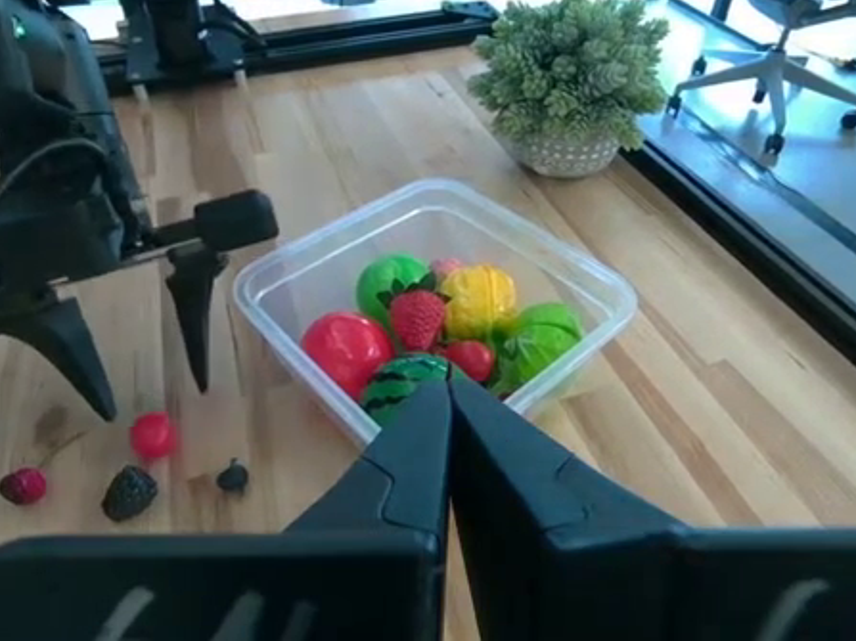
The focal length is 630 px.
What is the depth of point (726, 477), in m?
0.328
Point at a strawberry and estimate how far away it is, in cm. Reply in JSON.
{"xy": [414, 303], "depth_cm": 35.9}
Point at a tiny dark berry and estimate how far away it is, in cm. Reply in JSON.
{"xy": [129, 496], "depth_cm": 31.4}
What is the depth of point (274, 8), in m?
0.839
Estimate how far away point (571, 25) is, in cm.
45.7
